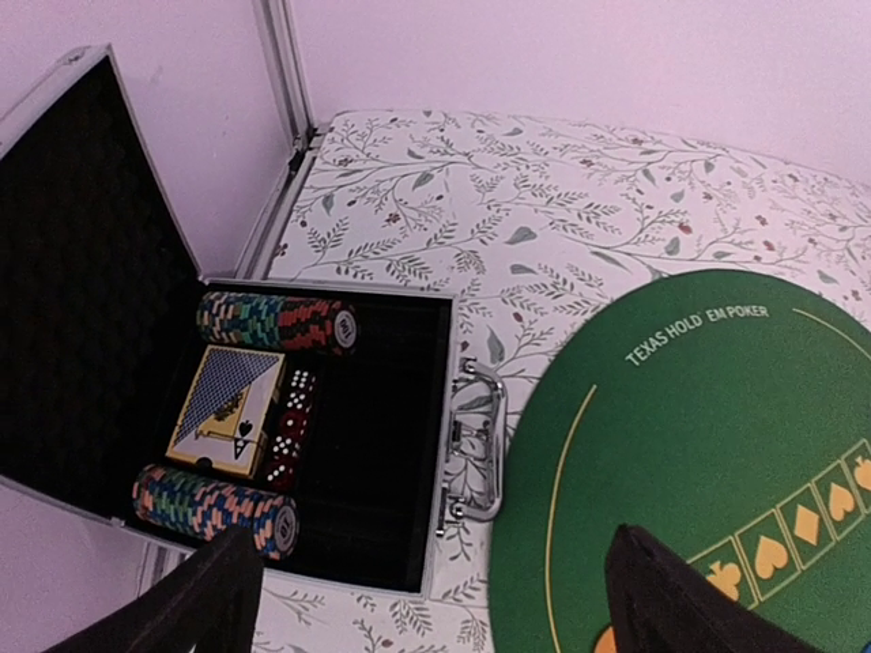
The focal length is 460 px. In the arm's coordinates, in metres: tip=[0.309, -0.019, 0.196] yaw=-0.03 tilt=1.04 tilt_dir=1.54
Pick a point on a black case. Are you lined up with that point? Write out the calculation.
Black case: pixel (104, 286)
Going straight down, the gripper lands at: (433, 581)
Gap right in the picture: about -0.198 m
Gap up in the picture: about 0.139 m
Picture right, in the arm's axes = (cos(yaw), sin(yaw)) = (cos(-0.03), sin(-0.03)) = (1.000, -0.030)
Picture up, in the arm's axes = (-sin(yaw), cos(yaw)) = (0.030, 1.000)
Move = gap right * picture right + gap up * picture up = -0.198 * (1.000, -0.030) + 0.139 * (0.030, 1.000) = (-0.194, 0.145) m
Goal = tip + move = (0.309, -0.019) + (-0.194, 0.145) = (0.115, 0.126) m
Distance to move = sqrt((-0.194)^2 + 0.145^2) = 0.242 m
Lined up (within 0.02 m)? 0.242 >= 0.02, so no
